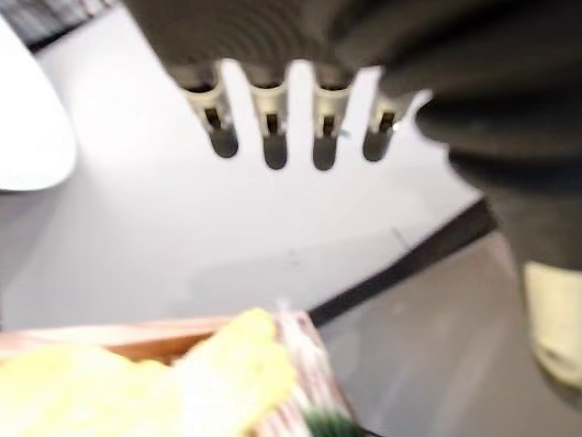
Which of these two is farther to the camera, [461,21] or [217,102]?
[217,102]

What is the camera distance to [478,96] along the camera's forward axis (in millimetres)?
71

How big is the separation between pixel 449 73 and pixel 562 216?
49 mm

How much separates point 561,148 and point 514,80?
1.8cm

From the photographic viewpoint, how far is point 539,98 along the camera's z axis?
0.07m

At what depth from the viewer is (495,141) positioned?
71mm

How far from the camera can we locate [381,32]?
0.07 meters

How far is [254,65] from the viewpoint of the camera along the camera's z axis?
88mm

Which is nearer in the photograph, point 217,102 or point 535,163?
point 535,163

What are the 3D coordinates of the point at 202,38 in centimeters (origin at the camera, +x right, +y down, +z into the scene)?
(-2.0, -4.0, 8.0)

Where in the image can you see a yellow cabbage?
[113,429]

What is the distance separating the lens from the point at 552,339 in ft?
0.43

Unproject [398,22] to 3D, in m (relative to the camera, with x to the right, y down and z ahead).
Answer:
(0.020, -0.036, 0.063)

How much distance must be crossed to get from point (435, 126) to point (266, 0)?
1.73 inches

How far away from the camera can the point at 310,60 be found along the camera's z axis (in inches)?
3.32

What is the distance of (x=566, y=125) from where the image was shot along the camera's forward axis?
65 millimetres

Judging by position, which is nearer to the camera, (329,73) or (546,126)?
(546,126)
